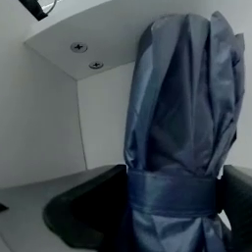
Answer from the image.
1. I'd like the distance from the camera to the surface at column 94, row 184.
~7.6 cm
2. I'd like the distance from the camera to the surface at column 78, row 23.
~8.7 cm
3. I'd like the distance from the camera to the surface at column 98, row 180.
~8.0 cm
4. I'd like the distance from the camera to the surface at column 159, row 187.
~7.5 cm
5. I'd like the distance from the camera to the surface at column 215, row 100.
~6.4 cm
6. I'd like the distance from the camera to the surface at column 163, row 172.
~7.4 cm
